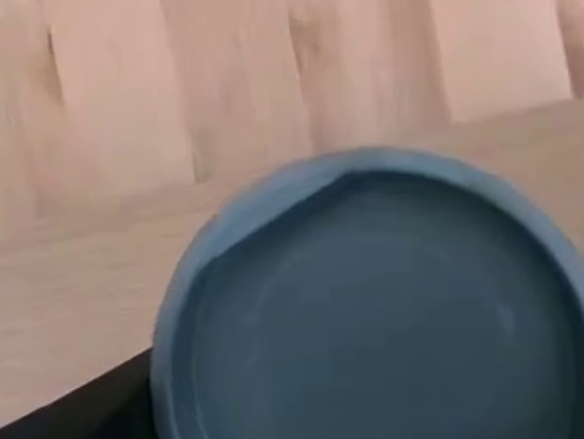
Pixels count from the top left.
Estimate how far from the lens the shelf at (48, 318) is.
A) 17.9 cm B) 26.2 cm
A)

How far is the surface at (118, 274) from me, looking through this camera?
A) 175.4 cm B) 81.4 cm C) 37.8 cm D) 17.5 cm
D)

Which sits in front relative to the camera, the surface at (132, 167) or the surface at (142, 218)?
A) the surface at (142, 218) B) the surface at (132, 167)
A)

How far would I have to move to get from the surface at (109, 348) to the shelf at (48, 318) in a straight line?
2.2 cm

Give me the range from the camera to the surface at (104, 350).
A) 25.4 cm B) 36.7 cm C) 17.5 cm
C)

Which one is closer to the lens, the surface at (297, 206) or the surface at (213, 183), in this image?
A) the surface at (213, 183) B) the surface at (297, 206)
B)

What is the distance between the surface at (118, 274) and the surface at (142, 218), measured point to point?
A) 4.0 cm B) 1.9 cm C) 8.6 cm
B)

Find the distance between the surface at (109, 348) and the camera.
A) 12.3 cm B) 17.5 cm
B)

